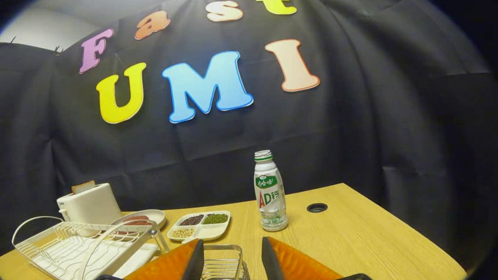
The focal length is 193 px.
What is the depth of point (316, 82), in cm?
65.1
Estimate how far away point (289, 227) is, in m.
0.389
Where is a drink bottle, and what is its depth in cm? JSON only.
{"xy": [270, 192], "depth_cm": 37.3}
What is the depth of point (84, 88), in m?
0.707
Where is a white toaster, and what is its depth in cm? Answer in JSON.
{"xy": [89, 203], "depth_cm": 47.6}
